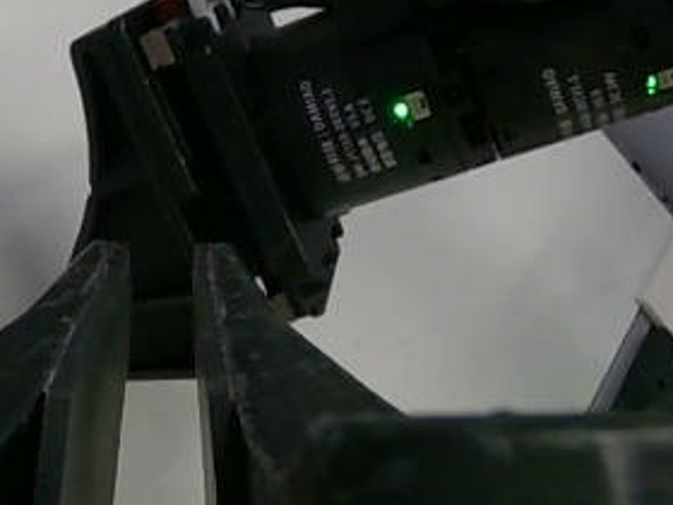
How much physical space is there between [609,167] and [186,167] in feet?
1.647

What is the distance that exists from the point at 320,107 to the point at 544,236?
364 millimetres

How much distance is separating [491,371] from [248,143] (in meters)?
0.284

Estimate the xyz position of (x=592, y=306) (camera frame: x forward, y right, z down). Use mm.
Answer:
(578, 146, 30)

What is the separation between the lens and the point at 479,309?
1.663 ft

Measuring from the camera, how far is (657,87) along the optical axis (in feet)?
0.773

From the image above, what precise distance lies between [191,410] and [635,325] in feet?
1.109

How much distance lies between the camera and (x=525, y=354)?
513 millimetres

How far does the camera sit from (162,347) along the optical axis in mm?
271

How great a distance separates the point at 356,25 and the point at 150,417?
0.172 m

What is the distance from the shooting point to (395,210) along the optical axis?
49.9 cm

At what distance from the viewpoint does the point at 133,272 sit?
260 mm

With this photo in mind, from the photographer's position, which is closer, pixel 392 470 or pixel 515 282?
pixel 392 470

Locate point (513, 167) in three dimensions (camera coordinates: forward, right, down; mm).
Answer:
(599, 107, -54)

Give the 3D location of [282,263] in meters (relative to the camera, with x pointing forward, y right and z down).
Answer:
(0.246, -0.014, 0.003)

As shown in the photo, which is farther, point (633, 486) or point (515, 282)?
point (515, 282)

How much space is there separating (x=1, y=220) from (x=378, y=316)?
187 millimetres

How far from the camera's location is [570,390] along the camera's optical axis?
0.524 m

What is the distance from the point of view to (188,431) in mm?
351

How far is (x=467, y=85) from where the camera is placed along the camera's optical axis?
236 millimetres
